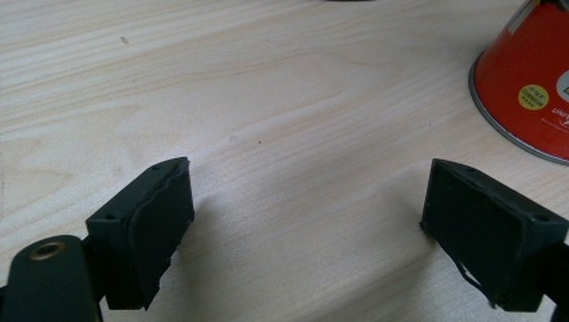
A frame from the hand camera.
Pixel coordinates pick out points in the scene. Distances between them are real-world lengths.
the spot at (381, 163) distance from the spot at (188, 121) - 7.9 cm
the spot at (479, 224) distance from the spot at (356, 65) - 9.4 cm
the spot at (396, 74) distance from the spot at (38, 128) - 15.5 cm
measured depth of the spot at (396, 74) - 13.5 cm
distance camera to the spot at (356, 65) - 13.7 cm
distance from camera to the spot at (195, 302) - 8.6 cm
